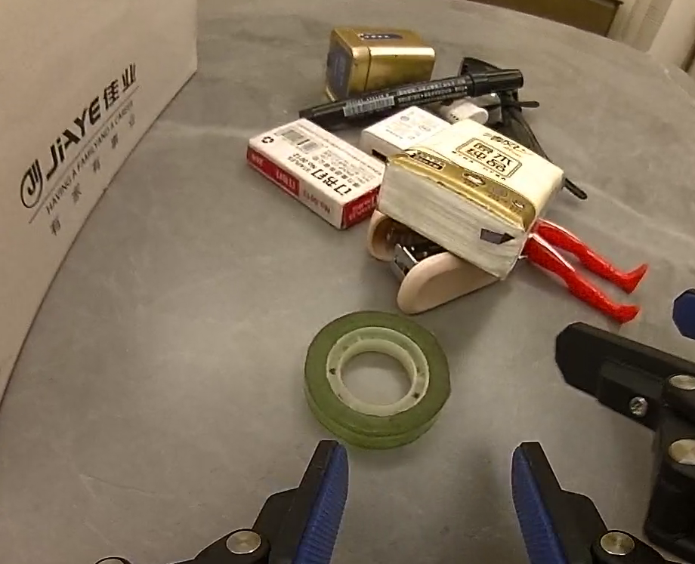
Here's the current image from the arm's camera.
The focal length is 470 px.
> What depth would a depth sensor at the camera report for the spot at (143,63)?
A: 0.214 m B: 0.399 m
A
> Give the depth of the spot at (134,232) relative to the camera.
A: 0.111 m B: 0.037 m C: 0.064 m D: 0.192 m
D
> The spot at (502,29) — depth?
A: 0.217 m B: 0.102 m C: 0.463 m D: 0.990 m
C
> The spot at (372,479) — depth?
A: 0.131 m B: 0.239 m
A
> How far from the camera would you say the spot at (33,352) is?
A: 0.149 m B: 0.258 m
A
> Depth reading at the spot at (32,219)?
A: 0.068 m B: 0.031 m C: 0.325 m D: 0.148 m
D
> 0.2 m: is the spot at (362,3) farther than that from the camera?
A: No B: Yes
B
